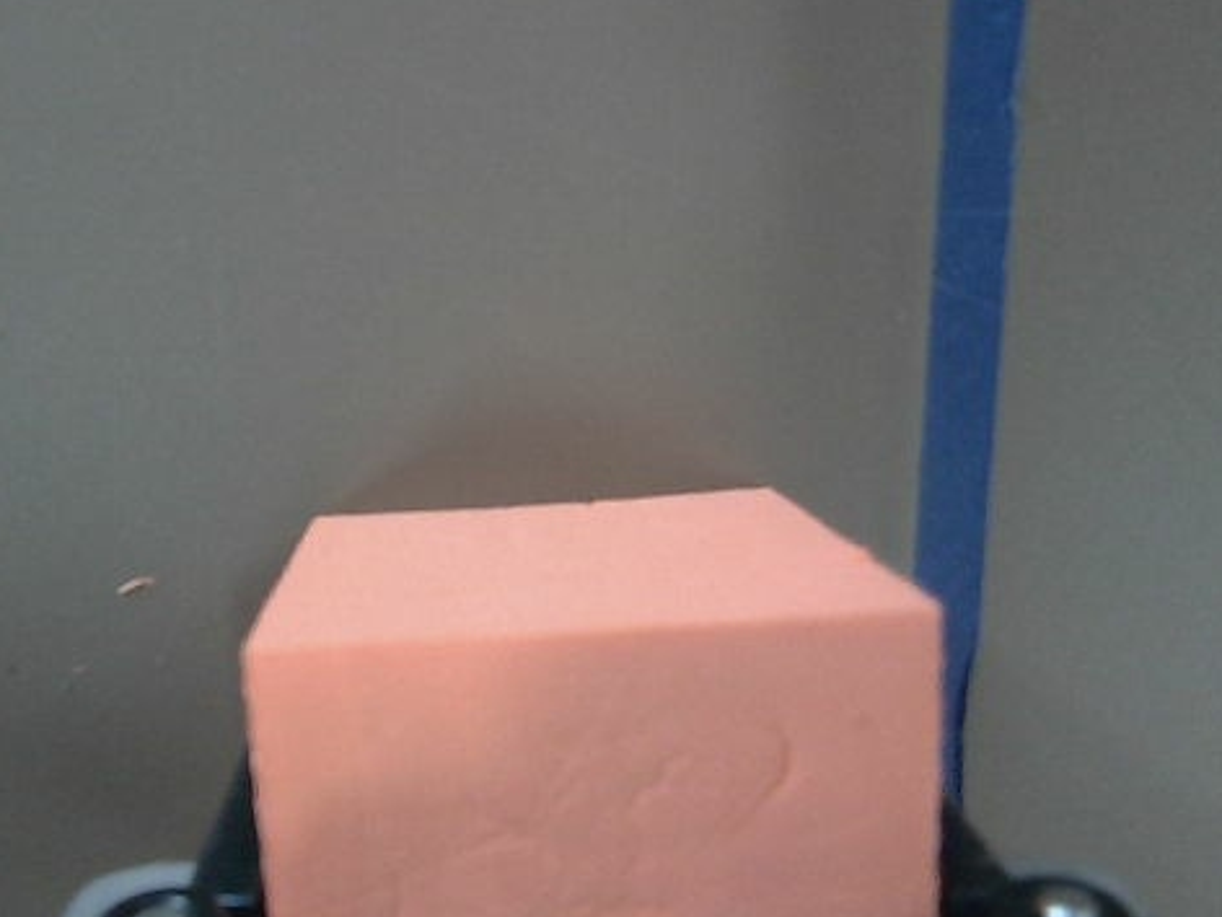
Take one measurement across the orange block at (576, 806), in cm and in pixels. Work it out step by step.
Real span ≈ 5.9 cm
Edges: (257, 806), (935, 806)
Span in pixels = 935 - 257 = 678 px
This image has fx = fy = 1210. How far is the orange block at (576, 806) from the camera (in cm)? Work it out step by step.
Distance from the camera = focal length × real span / span in pixels = 1210 × 5.9 / 678 = 10.5 cm
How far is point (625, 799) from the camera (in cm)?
10.6
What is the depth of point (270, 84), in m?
0.152
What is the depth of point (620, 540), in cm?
13.9
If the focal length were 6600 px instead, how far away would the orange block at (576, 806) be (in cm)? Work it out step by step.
Distance from the camera = focal length × real span / span in pixels = 6600 × 5.9 / 678 = 57.4 cm
